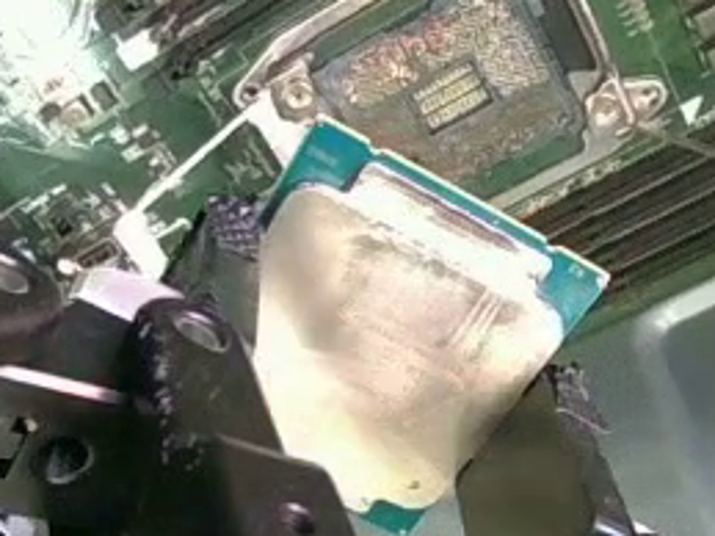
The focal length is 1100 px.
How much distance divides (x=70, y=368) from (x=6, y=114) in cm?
22.1

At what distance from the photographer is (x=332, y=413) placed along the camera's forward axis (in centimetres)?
15.1

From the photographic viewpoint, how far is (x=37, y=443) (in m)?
0.102

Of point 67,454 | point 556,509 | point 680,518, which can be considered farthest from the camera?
point 680,518

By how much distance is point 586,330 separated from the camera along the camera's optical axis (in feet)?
1.136

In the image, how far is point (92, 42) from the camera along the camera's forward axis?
11.85 inches

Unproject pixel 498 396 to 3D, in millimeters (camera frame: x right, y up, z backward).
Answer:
(19, -18, -151)

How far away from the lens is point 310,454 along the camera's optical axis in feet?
0.505

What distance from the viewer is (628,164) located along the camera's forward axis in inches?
12.58

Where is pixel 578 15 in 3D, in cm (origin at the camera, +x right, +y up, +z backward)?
(5.7, 6.5, -29.8)

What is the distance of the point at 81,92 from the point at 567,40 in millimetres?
132

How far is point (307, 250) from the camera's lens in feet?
0.460

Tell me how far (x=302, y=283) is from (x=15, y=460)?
0.166 feet

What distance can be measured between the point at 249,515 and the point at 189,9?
0.231 metres

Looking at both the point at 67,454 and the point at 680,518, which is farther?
the point at 680,518

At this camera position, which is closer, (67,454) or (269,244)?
(67,454)

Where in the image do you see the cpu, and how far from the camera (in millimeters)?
[398,346], 147 millimeters

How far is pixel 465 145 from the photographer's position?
0.314 m
